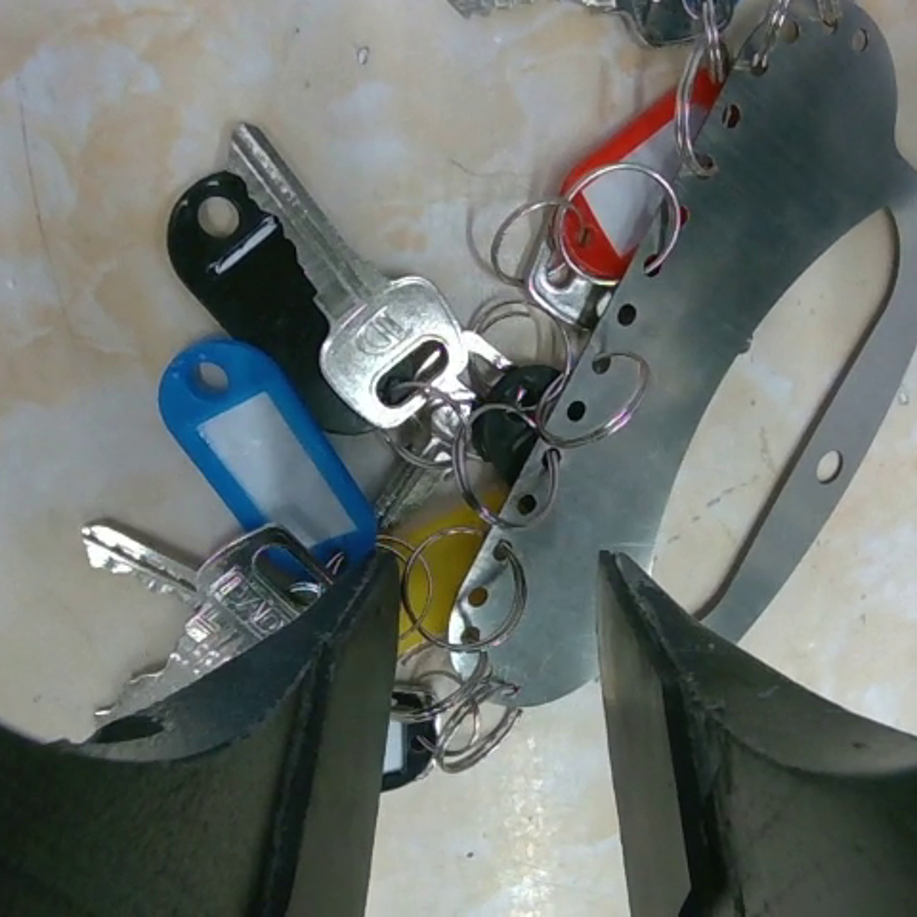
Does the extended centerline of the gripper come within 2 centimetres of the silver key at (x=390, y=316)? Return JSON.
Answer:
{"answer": false}
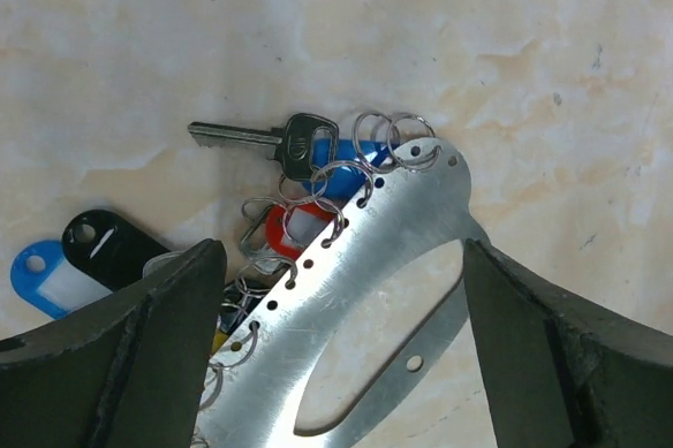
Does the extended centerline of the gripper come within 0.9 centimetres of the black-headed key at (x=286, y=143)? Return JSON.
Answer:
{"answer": false}
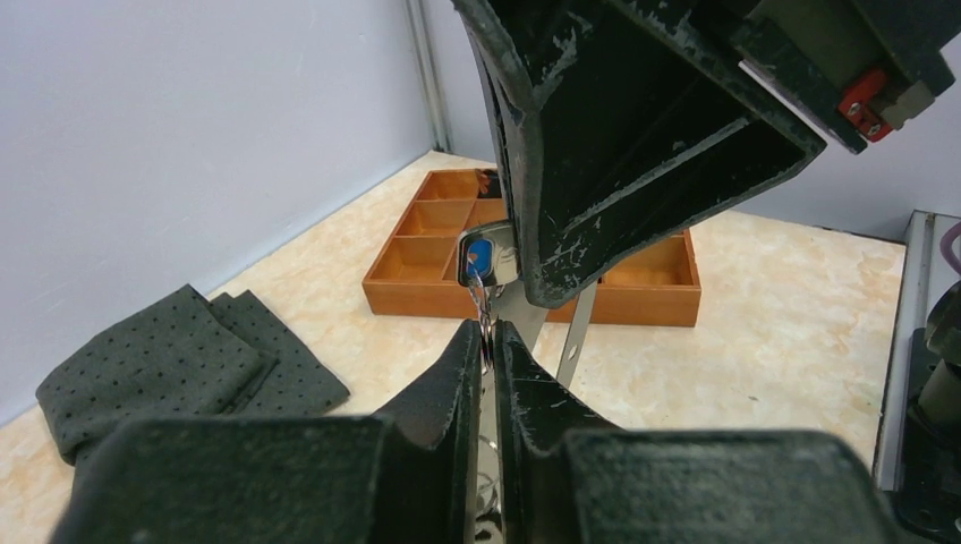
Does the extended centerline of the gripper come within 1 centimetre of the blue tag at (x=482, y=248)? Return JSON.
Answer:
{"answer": false}
